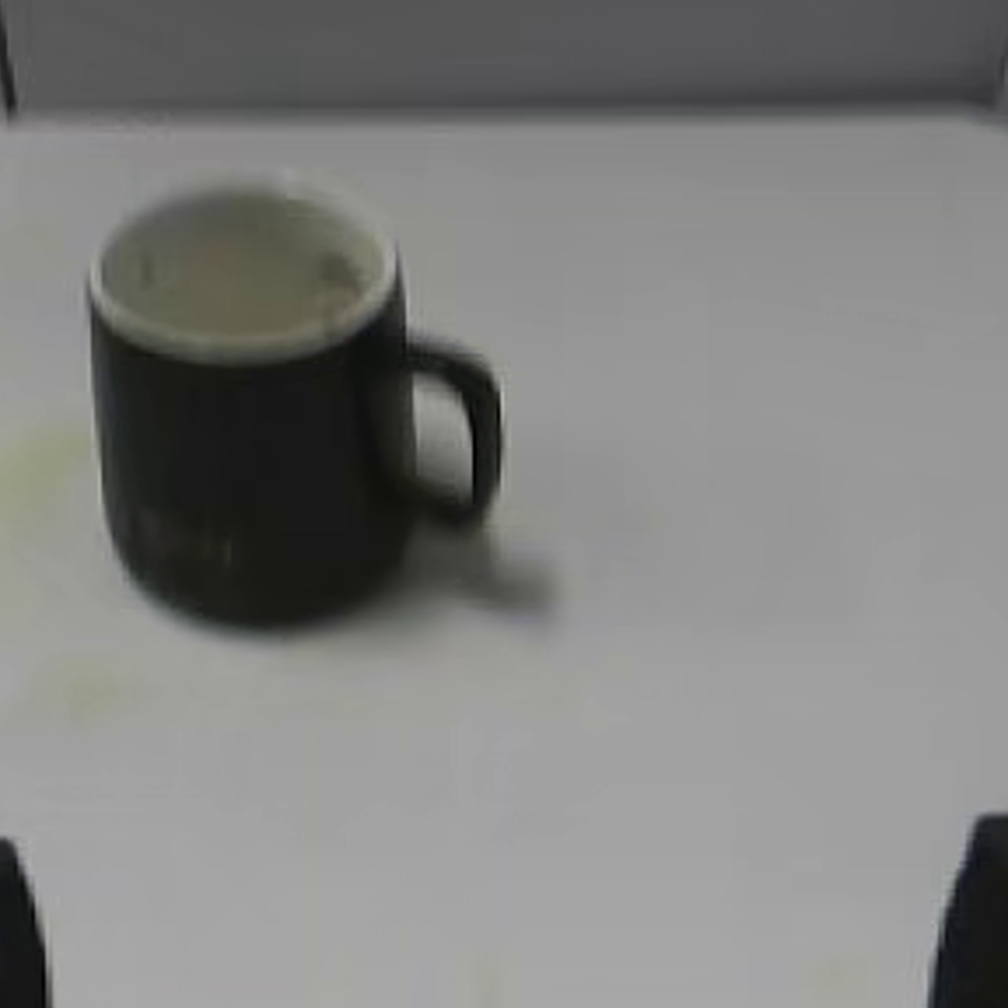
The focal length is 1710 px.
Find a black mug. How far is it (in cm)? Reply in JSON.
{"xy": [257, 365], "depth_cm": 41.5}
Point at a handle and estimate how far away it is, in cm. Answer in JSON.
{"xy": [446, 365], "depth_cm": 44.1}
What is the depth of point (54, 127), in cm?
66.1
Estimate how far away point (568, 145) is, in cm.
66.8
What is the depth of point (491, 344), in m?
0.575
